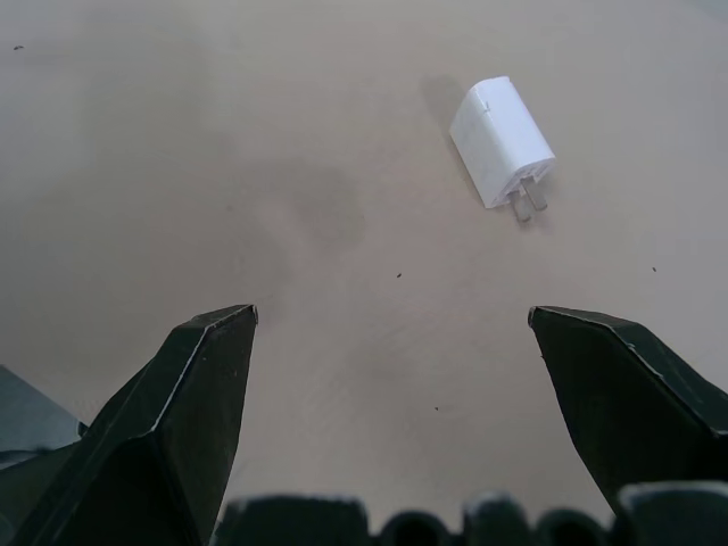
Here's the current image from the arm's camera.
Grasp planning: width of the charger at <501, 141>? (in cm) 3 centimetres
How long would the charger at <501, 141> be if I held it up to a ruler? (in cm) 6 centimetres
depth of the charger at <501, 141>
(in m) 0.17 metres
